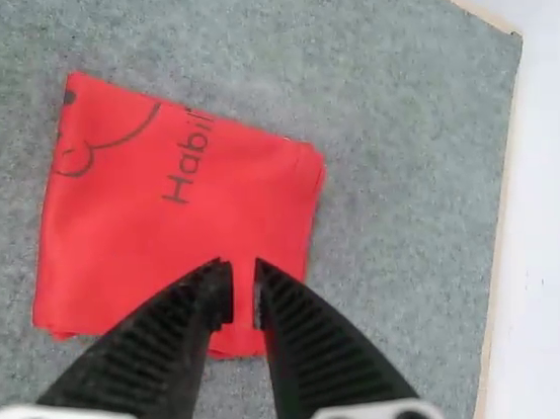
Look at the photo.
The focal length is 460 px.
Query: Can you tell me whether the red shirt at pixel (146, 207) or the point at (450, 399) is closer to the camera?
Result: red shirt at pixel (146, 207)
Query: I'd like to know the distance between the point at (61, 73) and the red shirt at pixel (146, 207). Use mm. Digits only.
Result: 97
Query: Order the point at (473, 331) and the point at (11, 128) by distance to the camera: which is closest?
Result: point at (11, 128)
